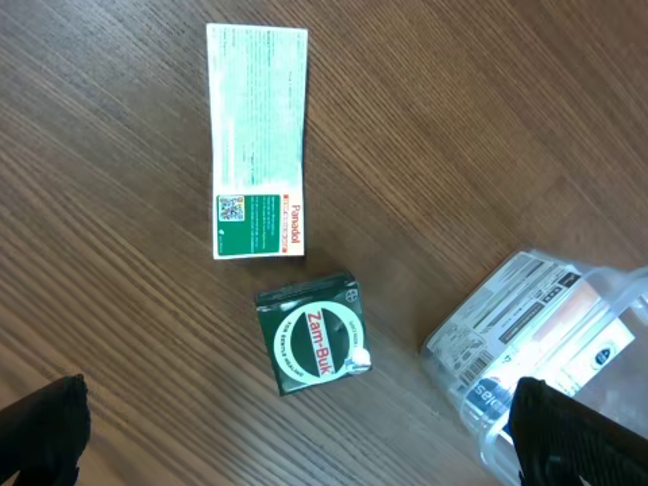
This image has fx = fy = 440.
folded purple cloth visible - no
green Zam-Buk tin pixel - (312, 335)
